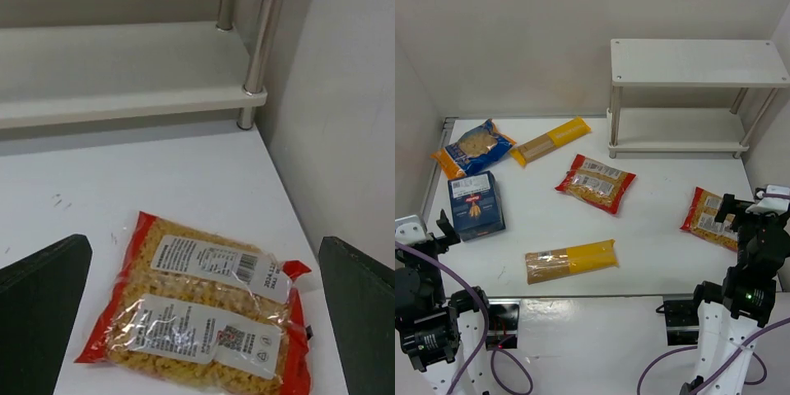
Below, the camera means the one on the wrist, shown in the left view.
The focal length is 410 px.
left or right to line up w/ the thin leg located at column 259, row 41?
right
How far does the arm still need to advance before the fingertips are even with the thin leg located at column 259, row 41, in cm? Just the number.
38.4
